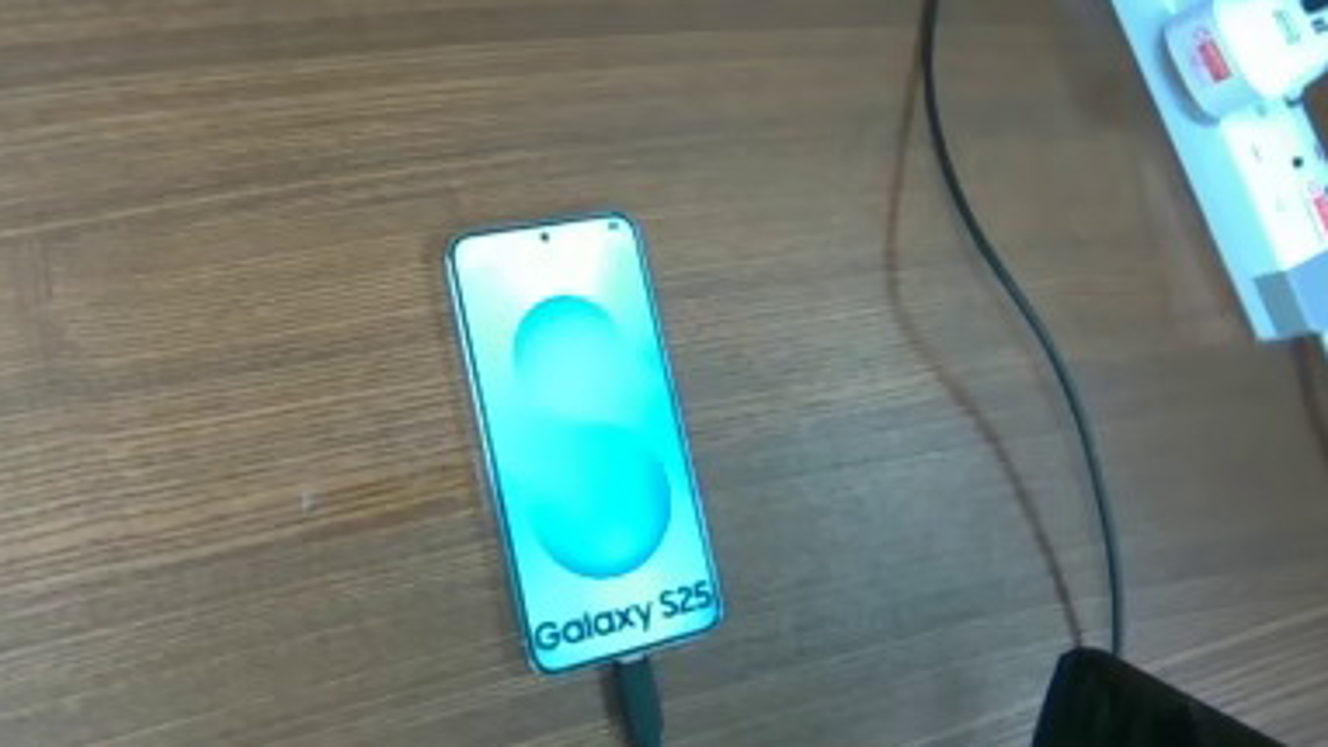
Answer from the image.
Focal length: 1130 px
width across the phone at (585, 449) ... 7 cm.
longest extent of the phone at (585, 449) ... 15 cm.
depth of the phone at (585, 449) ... 38 cm.
